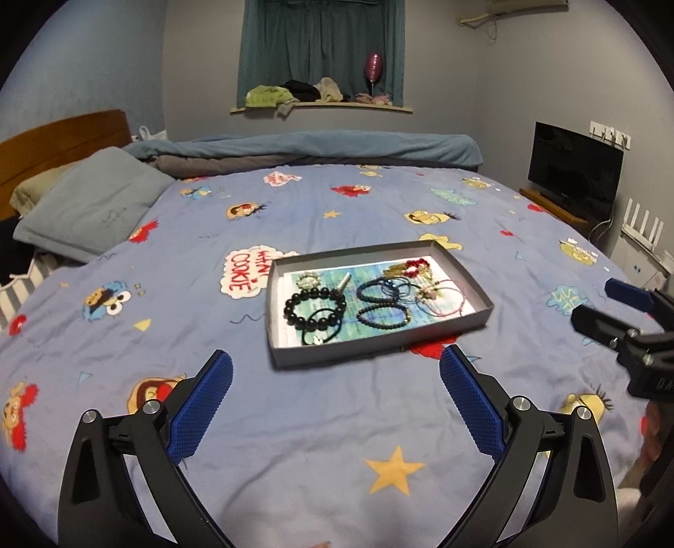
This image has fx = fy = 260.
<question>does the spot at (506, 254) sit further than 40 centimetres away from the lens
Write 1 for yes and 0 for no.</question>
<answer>1</answer>
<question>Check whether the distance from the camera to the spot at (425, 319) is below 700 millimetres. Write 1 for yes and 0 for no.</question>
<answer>1</answer>
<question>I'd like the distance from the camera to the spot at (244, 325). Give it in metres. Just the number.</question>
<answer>0.336</answer>
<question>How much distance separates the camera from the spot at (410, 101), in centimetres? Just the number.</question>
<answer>191.9</answer>
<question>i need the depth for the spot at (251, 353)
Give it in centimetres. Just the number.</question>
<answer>30.0</answer>
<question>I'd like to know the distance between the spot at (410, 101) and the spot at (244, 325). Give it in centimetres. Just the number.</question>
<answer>245.2</answer>
